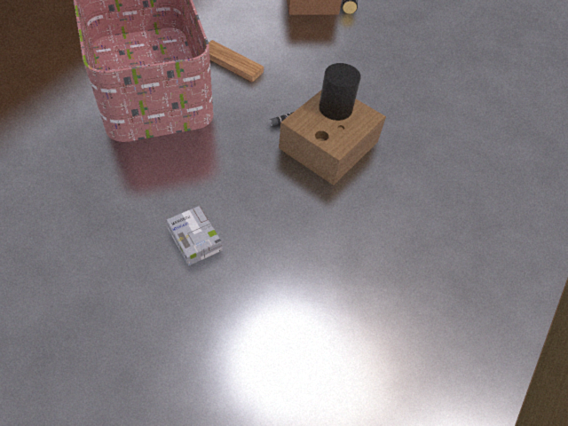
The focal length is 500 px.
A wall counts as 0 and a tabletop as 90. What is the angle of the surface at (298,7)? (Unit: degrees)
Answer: 0
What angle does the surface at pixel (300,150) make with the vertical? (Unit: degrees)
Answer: 0
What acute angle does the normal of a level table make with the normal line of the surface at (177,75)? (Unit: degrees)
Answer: 90
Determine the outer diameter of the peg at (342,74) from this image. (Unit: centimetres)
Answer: 4.5
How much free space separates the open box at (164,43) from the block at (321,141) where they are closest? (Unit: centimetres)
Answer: 10.4
